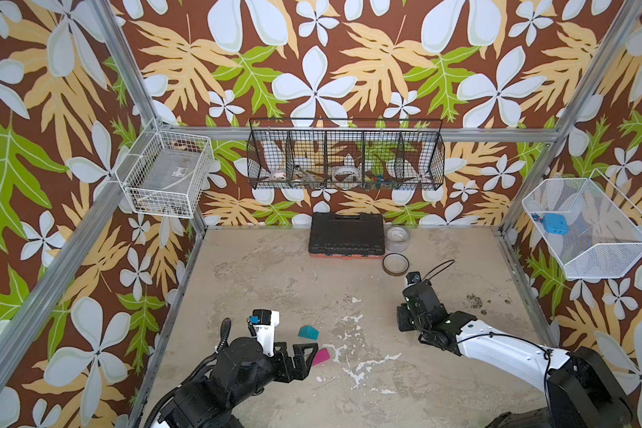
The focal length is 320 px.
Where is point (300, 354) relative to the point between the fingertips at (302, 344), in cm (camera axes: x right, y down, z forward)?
0.6, -0.8, -9.8
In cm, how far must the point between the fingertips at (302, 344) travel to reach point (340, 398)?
23.1
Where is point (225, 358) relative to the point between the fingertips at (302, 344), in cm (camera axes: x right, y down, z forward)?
-9.9, -3.5, -21.3
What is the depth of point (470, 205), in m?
1.18
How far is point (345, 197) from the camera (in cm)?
115.8
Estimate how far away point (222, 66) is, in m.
0.82
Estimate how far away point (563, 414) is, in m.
0.45
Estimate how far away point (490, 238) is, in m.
1.21
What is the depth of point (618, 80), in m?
0.77
